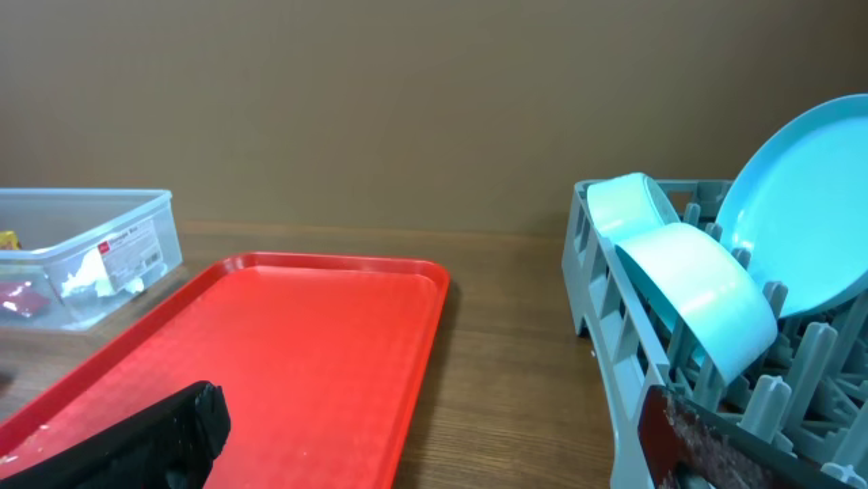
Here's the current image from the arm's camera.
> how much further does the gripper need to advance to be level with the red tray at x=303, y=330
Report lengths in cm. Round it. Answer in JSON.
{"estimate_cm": 29}
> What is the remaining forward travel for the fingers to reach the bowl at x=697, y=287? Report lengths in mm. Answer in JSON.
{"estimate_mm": 158}
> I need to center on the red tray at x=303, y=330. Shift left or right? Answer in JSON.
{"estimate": "left"}
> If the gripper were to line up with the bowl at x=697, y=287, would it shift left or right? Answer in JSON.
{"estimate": "right"}
